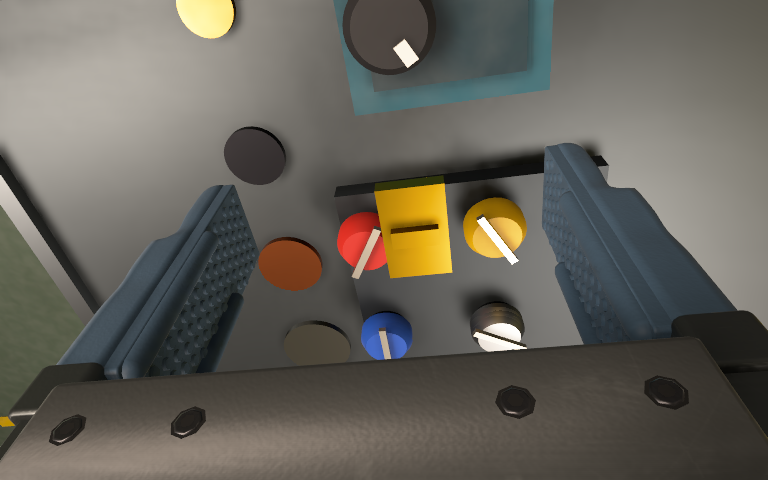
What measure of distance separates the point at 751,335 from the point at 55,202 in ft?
2.207

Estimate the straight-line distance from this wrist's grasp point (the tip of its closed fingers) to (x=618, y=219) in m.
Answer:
0.070

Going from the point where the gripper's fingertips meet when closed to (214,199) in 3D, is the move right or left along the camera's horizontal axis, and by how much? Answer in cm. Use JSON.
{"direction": "left", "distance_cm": 5.3}

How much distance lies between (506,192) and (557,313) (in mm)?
195

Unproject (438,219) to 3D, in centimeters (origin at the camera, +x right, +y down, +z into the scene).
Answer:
(4.5, -1.7, 39.6)

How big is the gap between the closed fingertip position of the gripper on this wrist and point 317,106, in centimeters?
36.9

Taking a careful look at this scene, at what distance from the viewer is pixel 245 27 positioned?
1.481 ft

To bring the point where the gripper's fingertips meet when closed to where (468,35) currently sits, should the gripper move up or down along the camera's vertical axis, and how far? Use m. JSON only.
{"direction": "up", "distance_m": 0.141}

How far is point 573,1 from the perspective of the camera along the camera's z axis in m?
0.429

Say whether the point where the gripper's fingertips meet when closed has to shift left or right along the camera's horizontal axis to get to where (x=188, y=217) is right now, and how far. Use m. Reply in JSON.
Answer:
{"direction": "left", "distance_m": 0.058}

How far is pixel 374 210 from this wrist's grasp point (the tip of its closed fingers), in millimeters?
379

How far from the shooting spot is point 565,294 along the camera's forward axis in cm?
12.2

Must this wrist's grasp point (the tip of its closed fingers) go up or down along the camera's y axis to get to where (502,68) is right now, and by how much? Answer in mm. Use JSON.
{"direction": "up", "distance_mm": 121}

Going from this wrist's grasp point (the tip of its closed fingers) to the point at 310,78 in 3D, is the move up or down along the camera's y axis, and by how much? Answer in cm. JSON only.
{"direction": "up", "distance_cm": 15.0}

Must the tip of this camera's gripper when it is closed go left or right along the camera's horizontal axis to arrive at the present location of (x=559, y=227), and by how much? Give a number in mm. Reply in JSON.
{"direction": "right", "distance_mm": 47}

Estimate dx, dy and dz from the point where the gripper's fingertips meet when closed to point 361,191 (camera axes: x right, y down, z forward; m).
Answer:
(-0.027, -0.042, 0.372)

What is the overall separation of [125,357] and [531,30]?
36.2cm

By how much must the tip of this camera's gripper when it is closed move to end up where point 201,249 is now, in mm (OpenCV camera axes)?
(-49, 14, -31)

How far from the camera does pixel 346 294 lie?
0.637 meters

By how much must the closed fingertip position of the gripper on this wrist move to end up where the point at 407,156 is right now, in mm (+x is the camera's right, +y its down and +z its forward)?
(24, -80, 367)
